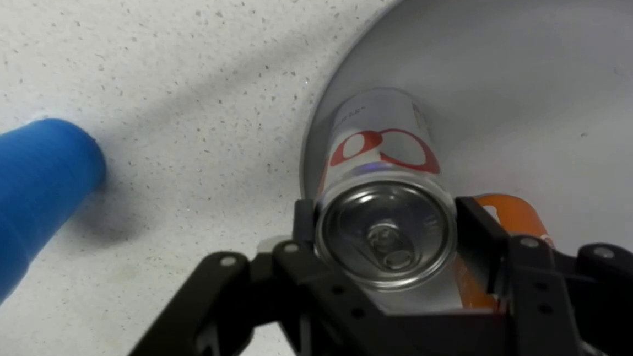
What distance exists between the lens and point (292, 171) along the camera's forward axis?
0.890ft

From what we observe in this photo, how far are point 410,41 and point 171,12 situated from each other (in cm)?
13.5

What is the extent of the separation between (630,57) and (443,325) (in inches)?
7.93

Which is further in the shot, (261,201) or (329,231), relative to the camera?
(261,201)

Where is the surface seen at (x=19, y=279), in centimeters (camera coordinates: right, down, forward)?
(-15.7, 5.4, 21.1)

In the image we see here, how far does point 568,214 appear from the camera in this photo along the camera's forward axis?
0.26 m

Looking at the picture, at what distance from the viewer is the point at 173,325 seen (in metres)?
0.09

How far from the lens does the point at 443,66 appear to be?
22.1 cm

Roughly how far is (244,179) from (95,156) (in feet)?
0.34

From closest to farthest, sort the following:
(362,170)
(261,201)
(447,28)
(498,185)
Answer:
(362,170) < (447,28) < (498,185) < (261,201)

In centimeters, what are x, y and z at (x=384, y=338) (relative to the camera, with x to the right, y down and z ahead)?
(1.3, 3.0, 7.6)

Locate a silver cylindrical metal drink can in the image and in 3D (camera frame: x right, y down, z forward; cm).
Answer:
(385, 166), at (2.6, -0.5, 15.3)

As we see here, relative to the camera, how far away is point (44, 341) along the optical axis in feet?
1.34

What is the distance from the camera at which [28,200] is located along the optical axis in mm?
215

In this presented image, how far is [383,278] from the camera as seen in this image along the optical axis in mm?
163

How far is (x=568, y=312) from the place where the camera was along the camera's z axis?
84 millimetres

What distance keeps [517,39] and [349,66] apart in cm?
8.7

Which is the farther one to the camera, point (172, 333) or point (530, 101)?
point (530, 101)
